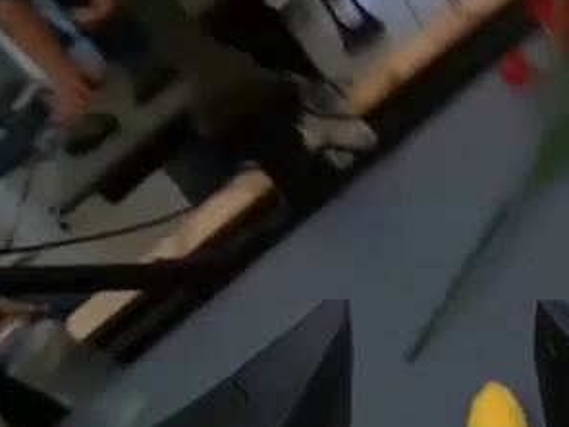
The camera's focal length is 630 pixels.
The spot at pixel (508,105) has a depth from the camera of 54 cm.
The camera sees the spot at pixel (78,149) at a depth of 109 cm.
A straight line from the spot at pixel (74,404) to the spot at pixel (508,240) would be 41 cm long.
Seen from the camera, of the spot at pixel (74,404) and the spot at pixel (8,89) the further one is the spot at pixel (8,89).
